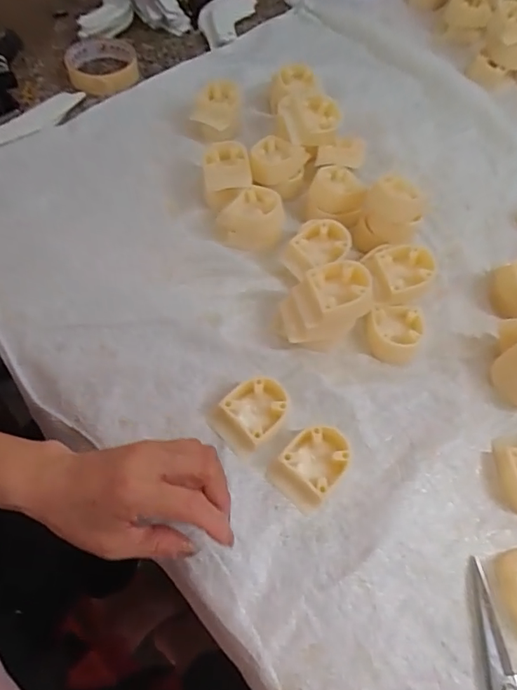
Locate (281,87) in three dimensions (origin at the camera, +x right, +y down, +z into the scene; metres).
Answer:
(0.026, -0.293, 0.545)

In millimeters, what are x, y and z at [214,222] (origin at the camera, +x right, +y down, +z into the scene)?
(-43, -120, 466)

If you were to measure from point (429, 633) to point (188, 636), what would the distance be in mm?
530

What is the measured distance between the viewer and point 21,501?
30.3cm

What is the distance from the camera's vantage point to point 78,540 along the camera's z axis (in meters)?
0.30

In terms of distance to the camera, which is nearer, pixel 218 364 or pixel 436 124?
pixel 218 364

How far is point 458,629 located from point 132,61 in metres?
0.66

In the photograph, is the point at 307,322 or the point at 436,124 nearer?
the point at 307,322

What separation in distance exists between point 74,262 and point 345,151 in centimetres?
29.1

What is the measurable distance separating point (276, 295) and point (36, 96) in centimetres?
39.0

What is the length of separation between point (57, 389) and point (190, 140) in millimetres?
304

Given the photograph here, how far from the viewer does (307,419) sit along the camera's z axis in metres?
0.38

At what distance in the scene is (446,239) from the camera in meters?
0.48

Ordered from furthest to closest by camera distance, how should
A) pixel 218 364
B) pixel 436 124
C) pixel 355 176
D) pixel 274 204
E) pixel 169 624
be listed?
pixel 169 624, pixel 436 124, pixel 355 176, pixel 274 204, pixel 218 364

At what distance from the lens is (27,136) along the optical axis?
0.52 m

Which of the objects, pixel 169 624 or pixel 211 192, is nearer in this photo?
pixel 211 192

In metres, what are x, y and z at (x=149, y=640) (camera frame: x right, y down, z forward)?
(-0.165, 0.446, 0.721)

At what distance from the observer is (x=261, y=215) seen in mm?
439

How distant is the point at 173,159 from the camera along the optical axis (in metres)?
0.51

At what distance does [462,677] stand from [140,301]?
1.195 ft

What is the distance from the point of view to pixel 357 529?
34.6cm

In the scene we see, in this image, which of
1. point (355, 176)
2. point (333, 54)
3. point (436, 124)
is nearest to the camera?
point (355, 176)

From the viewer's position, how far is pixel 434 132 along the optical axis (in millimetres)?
578
